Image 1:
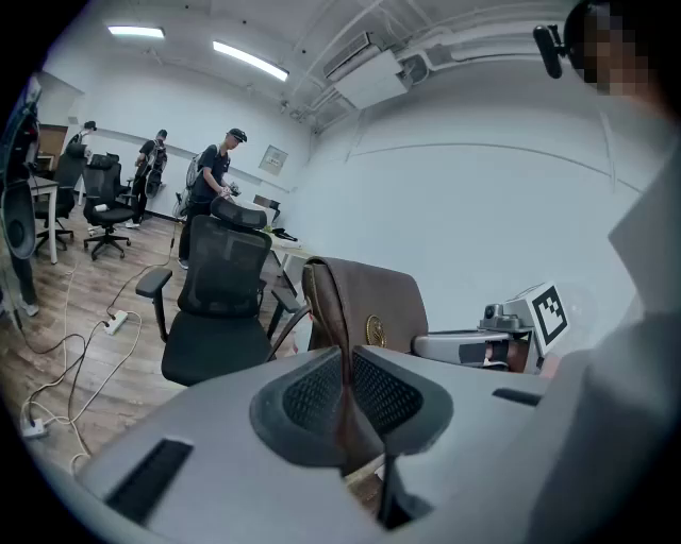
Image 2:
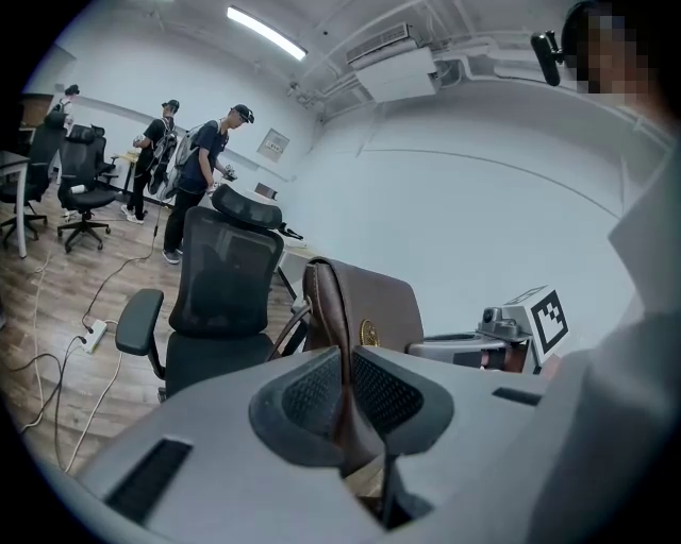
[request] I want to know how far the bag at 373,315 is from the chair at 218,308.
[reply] approximately 0.80 metres
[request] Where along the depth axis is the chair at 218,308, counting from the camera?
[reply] approximately 0.63 metres
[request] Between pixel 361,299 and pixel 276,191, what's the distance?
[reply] approximately 3.41 metres
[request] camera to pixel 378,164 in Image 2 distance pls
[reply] approximately 1.57 metres
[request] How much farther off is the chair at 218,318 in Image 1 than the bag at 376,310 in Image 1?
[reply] approximately 0.63 metres
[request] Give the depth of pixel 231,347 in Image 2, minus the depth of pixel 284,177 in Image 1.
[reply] -2.58 metres
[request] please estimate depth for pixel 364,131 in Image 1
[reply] approximately 1.86 metres
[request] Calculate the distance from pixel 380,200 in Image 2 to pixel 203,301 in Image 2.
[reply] approximately 1.53 metres
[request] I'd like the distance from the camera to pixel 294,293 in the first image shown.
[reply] approximately 2.22 metres
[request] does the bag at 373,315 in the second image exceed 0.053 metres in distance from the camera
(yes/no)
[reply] yes
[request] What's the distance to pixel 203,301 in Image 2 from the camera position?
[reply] approximately 0.58 metres
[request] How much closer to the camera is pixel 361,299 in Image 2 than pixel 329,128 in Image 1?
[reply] 2.64 metres
